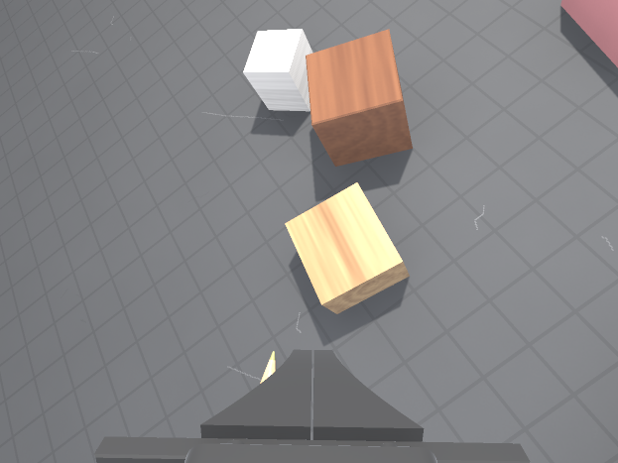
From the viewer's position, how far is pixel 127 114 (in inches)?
11.90

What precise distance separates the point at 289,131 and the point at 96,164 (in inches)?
5.67

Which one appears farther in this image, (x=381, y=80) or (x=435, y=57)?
(x=435, y=57)

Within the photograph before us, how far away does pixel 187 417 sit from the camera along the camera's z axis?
21.0cm

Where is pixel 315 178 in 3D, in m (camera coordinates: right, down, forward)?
(0.004, -0.029, 0.233)

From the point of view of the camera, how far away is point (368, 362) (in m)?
0.191

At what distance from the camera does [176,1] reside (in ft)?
1.077

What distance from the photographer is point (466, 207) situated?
20.0cm

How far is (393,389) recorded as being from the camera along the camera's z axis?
0.183m

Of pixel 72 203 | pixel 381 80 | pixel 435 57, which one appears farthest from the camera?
pixel 72 203

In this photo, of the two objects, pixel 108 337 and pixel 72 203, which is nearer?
pixel 108 337

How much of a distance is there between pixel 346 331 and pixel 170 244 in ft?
0.391

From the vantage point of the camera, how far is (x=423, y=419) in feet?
0.576

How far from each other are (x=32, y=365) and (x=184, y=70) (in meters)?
0.213

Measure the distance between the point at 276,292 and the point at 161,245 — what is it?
0.272ft

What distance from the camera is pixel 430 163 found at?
0.701ft

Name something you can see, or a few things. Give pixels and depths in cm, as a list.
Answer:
- block [345, 250]: 18.6 cm
- cube [357, 99]: 19.0 cm

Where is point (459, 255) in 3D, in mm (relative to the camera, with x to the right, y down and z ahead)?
(69, 11, 193)
